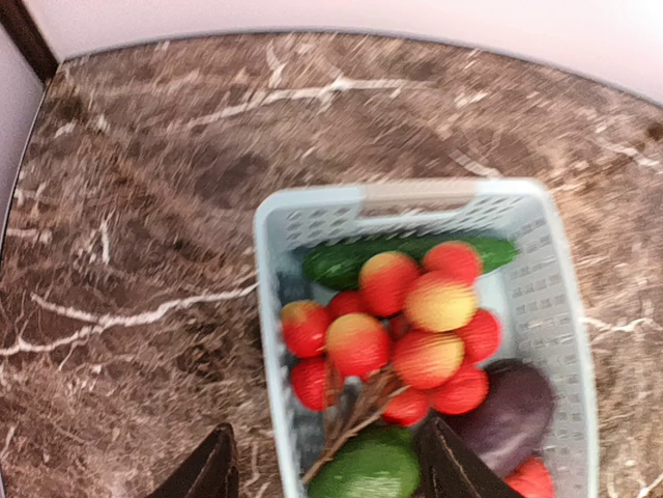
[request] What's the z-distance of the purple eggplant near [509, 415] from the camera? (in cm) Just the number.
[reply] 19.2
[request] Would you say the avocado near [363, 472] sits under 40 cm away from the camera? (Y/N)
[reply] Y.
[request] What's the depth to the green cucumber near [343, 260]? (in cm) Just the number.
[reply] 24.4
[request] When you look at this picture and think about how far things are from the camera, which would you say is nearer, the spot at [438, 23] or the spot at [167, 399]?
[reply] spot at [167, 399]
[request] Compute the depth of the spot at [308, 232] in camera coordinates. (in cm) Just the number.
[reply] 24.4
